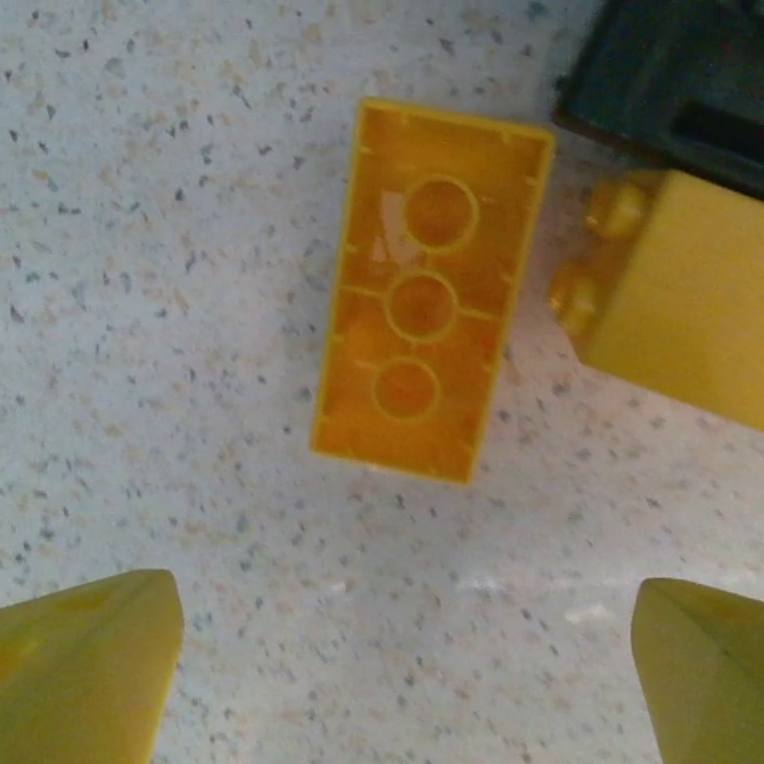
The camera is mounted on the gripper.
Query: Which side should I shove the black bin at <748, 81> from, left or right, so it slides out of the frame across the more distant side edge?
Result: right
Query: Would the centre of the photo get closer to the black bin at <748, 81> if the black bin at <748, 81> were nudged slightly leftward?
Result: yes
